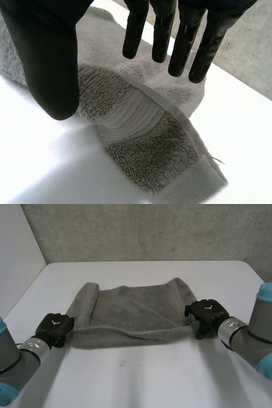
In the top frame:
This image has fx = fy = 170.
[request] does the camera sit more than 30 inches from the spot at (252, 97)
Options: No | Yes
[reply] No
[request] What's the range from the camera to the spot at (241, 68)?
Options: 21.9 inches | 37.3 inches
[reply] 21.9 inches
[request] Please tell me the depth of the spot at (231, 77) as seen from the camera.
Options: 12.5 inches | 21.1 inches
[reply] 21.1 inches
